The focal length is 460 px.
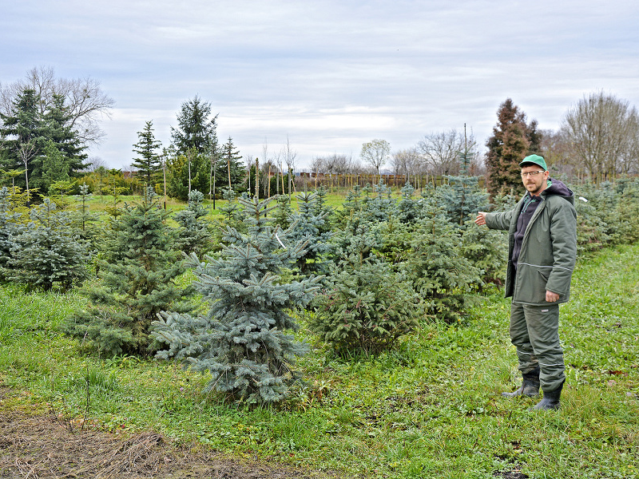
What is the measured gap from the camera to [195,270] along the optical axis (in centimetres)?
440

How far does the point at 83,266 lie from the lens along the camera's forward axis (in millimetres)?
8885

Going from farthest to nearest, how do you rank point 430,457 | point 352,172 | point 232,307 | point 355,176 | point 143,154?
point 352,172, point 355,176, point 143,154, point 232,307, point 430,457

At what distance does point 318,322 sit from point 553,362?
8.99ft

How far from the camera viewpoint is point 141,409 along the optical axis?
4.18 meters

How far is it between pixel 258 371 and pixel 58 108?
3790 cm

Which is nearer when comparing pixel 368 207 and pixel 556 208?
pixel 556 208

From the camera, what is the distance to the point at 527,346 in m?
4.44

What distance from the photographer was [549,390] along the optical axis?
414 cm

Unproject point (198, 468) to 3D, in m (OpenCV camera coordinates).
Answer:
(-0.88, 1.65, 3.26)

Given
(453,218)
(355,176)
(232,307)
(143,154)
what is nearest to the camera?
(232,307)

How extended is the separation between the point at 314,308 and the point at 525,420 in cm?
402

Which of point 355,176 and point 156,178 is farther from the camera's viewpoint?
point 355,176

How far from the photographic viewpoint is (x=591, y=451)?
11.6 feet

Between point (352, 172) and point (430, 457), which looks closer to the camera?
point (430, 457)

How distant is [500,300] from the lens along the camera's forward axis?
8.68m

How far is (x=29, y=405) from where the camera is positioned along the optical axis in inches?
166

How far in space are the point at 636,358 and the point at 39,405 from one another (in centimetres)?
648

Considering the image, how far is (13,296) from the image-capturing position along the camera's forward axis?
25.8ft

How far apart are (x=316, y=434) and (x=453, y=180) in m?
6.97

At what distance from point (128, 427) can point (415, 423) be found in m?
2.51

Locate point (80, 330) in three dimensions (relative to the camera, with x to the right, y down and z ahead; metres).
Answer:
(-3.07, 1.18, 5.75)

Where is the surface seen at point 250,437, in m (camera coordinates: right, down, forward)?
(-0.57, 1.64, 3.76)
